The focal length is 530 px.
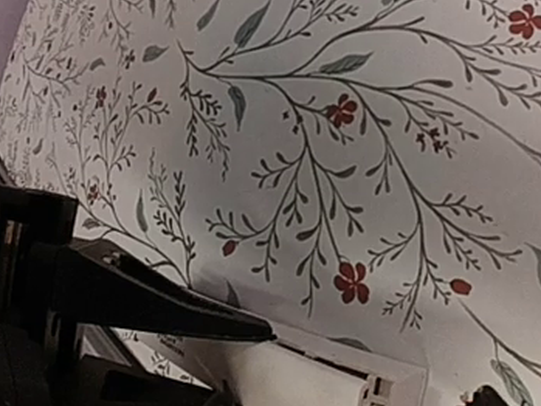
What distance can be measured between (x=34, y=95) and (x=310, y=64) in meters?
0.402

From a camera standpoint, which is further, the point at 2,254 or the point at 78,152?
the point at 78,152

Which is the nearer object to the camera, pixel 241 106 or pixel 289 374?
pixel 289 374

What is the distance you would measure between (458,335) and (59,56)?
46.1 centimetres

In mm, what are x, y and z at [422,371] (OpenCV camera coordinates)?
(54, 63, 184)

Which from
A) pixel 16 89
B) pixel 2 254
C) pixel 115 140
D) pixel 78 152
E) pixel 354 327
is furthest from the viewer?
pixel 16 89

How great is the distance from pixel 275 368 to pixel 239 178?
0.114m

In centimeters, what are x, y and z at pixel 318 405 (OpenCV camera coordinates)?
(1.4, 6.6, 16.3)

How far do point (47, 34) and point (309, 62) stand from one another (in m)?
0.417

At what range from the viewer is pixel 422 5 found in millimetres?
201

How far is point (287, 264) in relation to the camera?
0.784ft

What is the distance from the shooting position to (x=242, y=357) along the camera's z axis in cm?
19.3

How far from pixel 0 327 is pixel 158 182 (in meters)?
0.217

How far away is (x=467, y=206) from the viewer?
180mm

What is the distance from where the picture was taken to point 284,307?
23.7cm

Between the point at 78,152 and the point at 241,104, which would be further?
the point at 78,152

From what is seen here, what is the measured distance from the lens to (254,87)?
269 mm

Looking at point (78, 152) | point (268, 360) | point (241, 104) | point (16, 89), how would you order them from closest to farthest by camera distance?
point (268, 360)
point (241, 104)
point (78, 152)
point (16, 89)

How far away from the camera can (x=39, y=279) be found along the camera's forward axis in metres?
0.158

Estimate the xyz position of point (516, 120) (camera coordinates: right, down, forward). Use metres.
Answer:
(0.086, -0.028, 0.169)

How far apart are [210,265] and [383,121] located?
0.123 meters

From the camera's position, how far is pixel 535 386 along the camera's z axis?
0.154 meters

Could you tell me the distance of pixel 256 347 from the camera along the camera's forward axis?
189 mm
